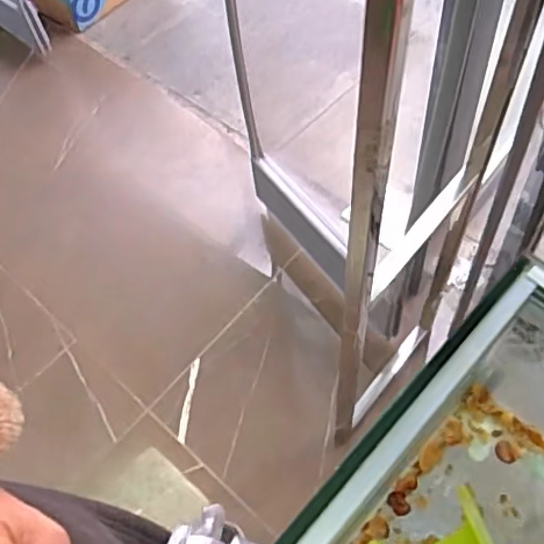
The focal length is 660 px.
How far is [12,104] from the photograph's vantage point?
174.0 centimetres

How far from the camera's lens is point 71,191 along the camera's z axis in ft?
5.432

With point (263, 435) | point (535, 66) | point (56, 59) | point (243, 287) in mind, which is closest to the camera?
point (535, 66)

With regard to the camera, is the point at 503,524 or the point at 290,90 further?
the point at 290,90

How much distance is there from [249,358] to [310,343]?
12.5 cm

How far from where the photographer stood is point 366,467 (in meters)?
0.384

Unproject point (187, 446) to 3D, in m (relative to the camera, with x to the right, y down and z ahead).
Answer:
(-0.154, 0.316, 1.282)

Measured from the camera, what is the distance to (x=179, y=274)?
62.64 inches

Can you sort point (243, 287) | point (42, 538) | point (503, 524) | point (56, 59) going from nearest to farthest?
point (42, 538) < point (503, 524) < point (243, 287) < point (56, 59)

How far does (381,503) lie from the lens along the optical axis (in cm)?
59.5

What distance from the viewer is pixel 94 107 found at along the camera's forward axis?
1.673 metres

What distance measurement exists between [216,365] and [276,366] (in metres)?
0.117

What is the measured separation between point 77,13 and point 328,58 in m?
0.697

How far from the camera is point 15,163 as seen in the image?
5.525 ft

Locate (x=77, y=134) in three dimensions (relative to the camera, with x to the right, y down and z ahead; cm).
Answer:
(-49.7, -35.5, 166.1)

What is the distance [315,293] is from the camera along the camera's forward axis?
1.427 m

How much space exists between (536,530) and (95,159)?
1346mm

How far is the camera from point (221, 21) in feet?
5.564

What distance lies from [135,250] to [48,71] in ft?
1.852

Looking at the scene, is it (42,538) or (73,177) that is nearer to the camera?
(42,538)

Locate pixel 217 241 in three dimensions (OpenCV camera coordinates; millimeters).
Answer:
(-127, -77, 1566)

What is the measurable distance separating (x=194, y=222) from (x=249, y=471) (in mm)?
601

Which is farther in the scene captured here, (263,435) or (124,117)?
(124,117)
